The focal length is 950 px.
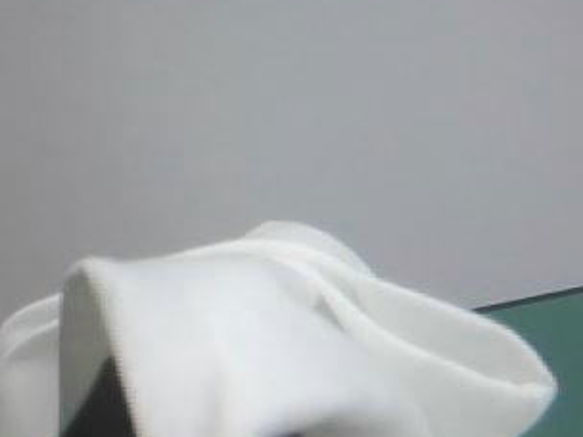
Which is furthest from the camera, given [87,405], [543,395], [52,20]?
[52,20]

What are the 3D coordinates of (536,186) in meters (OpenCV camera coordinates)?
(0.091, -0.012, 0.374)

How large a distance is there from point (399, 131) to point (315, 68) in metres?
0.05

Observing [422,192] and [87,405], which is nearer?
[87,405]

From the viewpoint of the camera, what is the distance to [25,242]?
0.36m

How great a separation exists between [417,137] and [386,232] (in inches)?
2.00

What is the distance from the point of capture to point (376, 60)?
42.0cm

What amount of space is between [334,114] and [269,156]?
3.6 cm

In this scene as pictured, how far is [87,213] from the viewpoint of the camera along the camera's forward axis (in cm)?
37.2

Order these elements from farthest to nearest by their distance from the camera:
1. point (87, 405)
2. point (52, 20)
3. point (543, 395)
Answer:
point (52, 20) > point (543, 395) > point (87, 405)

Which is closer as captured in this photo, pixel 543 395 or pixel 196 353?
pixel 196 353

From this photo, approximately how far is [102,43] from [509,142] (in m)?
0.19

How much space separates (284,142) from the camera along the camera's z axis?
1.289 feet

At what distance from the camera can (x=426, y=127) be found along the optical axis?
39.5 centimetres

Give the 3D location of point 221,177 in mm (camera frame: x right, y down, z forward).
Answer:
(-28, -17, 382)

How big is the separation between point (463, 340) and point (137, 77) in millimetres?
185

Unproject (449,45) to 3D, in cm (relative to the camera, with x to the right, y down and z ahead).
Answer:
(6.8, -7.6, 42.4)

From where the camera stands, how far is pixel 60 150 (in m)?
0.39

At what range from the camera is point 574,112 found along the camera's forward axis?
0.40m

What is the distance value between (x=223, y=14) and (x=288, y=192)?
11.3cm

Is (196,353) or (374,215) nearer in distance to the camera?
(196,353)

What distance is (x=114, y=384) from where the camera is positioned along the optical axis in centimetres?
10.4

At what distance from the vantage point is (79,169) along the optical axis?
38.7 centimetres
